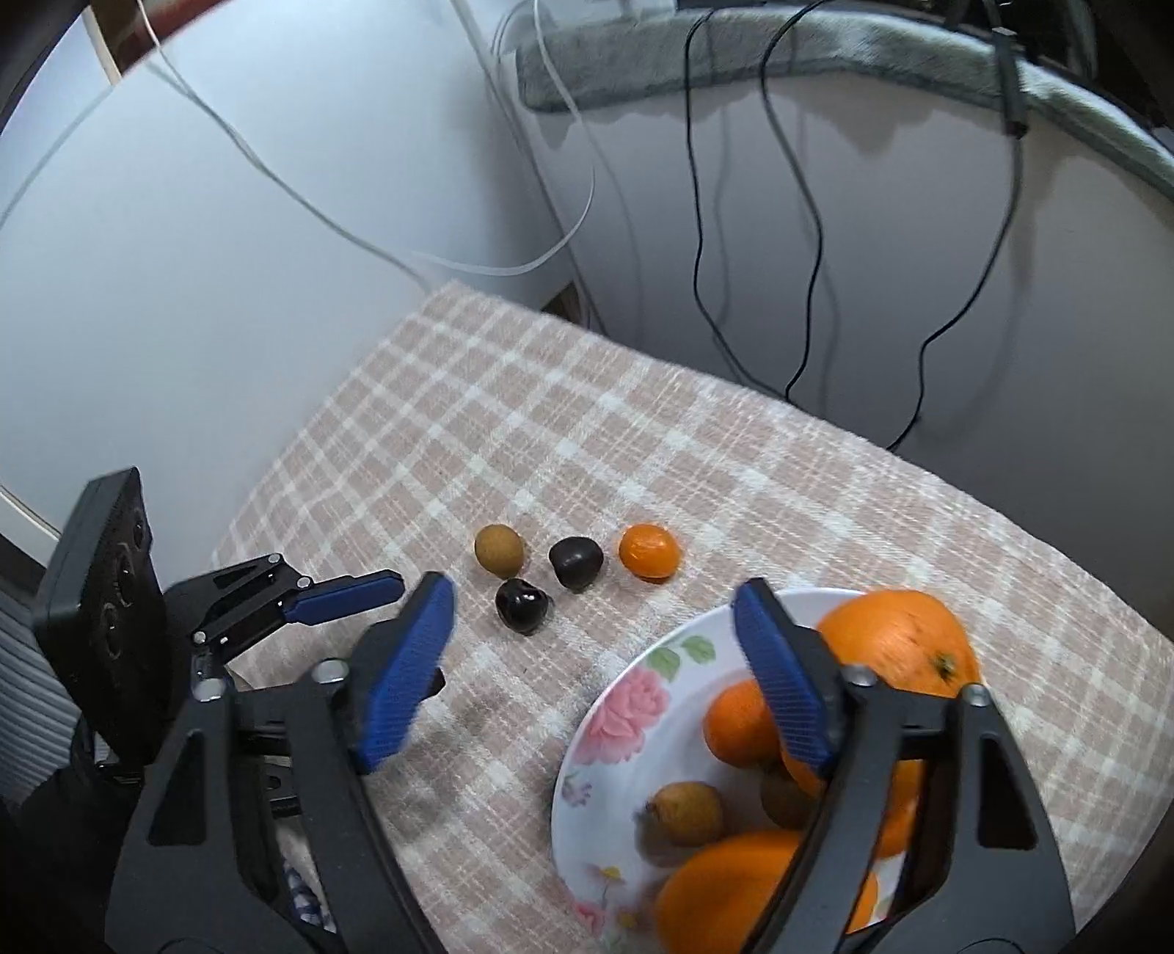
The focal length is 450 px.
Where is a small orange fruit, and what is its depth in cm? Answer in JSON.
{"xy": [650, 551], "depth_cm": 19.6}
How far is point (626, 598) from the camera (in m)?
0.208
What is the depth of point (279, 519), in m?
0.309
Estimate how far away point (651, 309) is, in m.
0.526
